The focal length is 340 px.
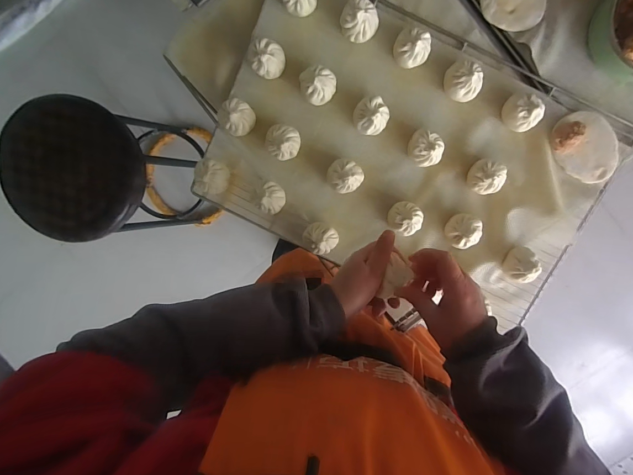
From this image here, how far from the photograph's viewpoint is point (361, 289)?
37.5 cm

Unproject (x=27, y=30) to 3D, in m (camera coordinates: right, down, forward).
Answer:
(-1.103, -0.795, 1.349)

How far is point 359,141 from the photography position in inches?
20.86

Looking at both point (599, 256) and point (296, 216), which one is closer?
point (296, 216)

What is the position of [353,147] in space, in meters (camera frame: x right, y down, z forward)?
(0.060, -0.143, 0.534)

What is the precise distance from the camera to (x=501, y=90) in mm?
492

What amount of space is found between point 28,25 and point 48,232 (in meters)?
1.081

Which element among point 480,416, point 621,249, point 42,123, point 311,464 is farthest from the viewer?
point 621,249

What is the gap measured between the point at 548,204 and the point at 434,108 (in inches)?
8.91

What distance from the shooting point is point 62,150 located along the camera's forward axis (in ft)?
2.623

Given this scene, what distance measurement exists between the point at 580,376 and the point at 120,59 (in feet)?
7.361

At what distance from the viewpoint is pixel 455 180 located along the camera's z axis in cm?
52.8

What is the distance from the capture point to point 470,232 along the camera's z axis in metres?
0.497

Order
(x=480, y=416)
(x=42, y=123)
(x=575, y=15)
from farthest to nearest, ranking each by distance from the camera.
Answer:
(x=42, y=123), (x=575, y=15), (x=480, y=416)

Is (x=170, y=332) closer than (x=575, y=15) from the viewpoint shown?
Yes

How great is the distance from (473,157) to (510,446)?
0.392m

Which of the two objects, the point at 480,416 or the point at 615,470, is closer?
the point at 480,416

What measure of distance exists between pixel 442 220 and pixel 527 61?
0.267 meters

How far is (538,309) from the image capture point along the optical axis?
1364 mm

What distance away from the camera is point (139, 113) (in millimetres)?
1364

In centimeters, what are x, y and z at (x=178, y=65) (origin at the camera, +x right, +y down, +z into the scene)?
(-22.4, -28.2, 56.5)

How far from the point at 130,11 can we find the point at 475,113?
1.375 metres

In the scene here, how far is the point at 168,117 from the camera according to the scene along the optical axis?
4.490ft
